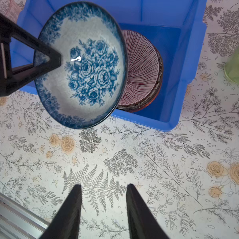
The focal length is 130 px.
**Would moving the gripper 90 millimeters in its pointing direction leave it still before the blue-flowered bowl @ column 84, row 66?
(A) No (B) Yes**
(B) Yes

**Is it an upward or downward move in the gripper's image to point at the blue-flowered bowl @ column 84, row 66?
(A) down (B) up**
(B) up

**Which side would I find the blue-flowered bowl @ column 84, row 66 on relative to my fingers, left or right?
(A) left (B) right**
(A) left

